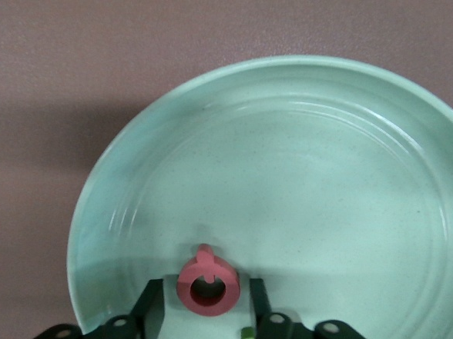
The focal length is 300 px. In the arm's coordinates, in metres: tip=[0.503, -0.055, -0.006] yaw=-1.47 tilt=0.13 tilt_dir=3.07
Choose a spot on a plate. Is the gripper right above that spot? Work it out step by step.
Plate: at (318, 168)
Going straight down, the gripper lands at: (205, 293)
Gap right in the image ≈ 0.056 m
Gap up in the image ≈ 0.071 m
Image right, in the arm's axes = (cos(yaw), sin(yaw)) = (cos(-1.47), sin(-1.47)) = (0.101, -0.995)
Image up, in the arm's axes = (-sin(yaw), cos(yaw)) = (0.995, 0.101)
Move = gap right * image right + gap up * image up = 0.056 * (0.101, -0.995) + 0.071 * (0.995, 0.101) = (0.076, -0.049) m
Target = tip + move = (0.503, -0.055) + (0.076, -0.049) = (0.579, -0.104) m
Distance to move = sqrt(0.076^2 + (-0.049)^2) = 0.090 m
Lined up (within 0.02 m)? 0.090 >= 0.02, so no
